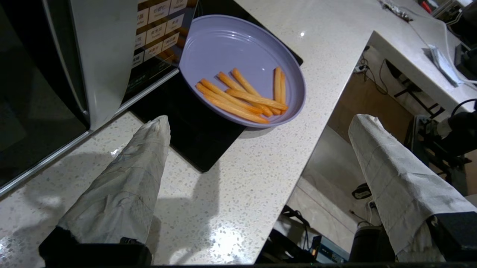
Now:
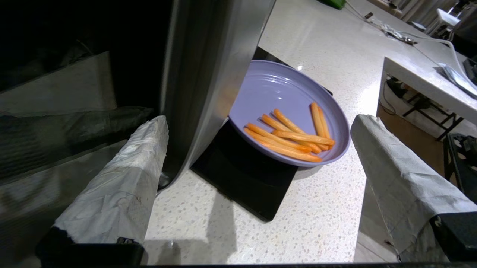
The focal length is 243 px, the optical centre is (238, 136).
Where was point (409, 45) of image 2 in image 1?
[404, 22]
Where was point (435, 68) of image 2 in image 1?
[423, 49]
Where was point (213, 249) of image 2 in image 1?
hidden
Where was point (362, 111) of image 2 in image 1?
[331, 82]
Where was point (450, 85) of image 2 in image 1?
[433, 68]
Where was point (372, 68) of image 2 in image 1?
[355, 40]
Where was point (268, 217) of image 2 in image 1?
[203, 168]
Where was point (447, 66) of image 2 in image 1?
[436, 48]
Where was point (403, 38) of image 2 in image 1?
[400, 13]
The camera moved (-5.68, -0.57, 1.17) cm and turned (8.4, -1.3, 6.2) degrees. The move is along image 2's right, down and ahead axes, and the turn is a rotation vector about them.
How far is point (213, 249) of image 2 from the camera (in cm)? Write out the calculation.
Match in image 1: hidden, so can't triangulate
Estimated depth ~ 21.7 cm
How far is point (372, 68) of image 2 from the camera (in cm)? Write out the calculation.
Match in image 1: (355, 40)
Lens distortion: small
Without the rotation = (355, 40) rotated by (-8.4, 1.3, -6.2) degrees = (347, 67)
Disparity in x = 347 - 372 = -25 px
Pixels from centre = 347 - 238 = 109 px
Depth = (focal length * move right - pixels from centre * move ahead) / disparity = (243 * (-5.68) - 109 * 1.17) / (-25) = (-1380.24 - 127.53) / (-25) = -1507.77 / (-25) = 60.3 cm
